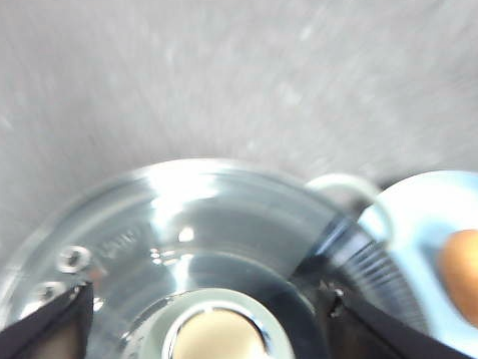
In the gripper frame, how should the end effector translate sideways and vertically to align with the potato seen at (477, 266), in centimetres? Go 20.8 centimetres right and 9.7 centimetres down.
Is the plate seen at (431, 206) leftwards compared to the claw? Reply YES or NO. NO
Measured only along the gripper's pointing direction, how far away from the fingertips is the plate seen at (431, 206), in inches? 11.1 inches or so.
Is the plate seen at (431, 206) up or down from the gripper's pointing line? You'd move down.
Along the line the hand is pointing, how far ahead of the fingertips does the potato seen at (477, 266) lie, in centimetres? About 19.6 centimetres.
